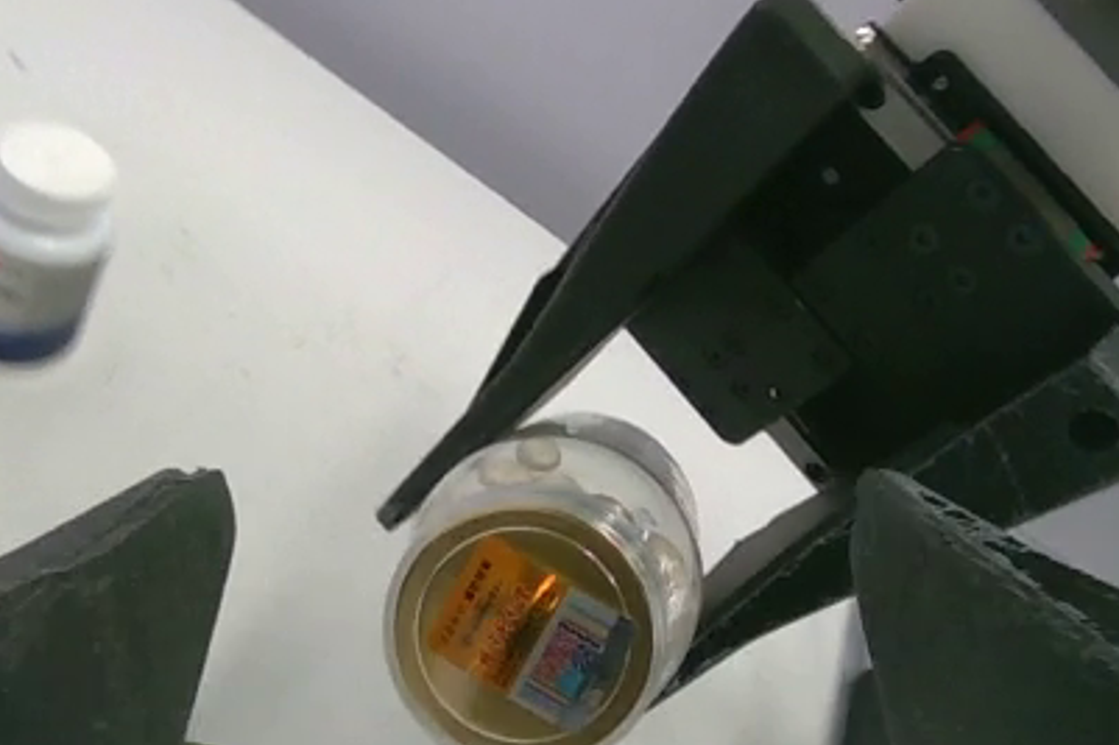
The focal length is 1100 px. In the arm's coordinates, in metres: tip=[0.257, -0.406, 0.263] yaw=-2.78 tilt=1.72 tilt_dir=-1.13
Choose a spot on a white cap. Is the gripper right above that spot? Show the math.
White cap: at (57, 166)
Spot straight below the gripper: (529, 502)
Gap right in the image ≈ -0.106 m
Gap up in the image ≈ 0.218 m
Image right, in the arm's axes = (cos(yaw), sin(yaw)) = (cos(-2.78), sin(-2.78)) = (-0.935, -0.354)
Image up, in the arm's axes = (-sin(yaw), cos(yaw)) = (0.354, -0.935)
Move = gap right × image right + gap up × image up = -0.106 × (-0.935, -0.354) + 0.218 × (0.354, -0.935) = (0.176, -0.166) m
Goal = tip + move = (0.257, -0.406) + (0.176, -0.166) = (0.433, -0.572) m
Distance to move = √(0.176² + (-0.166)²) = 0.242 m
Lined up (within 0.02 m)? 0.242 ≥ 0.02, so no
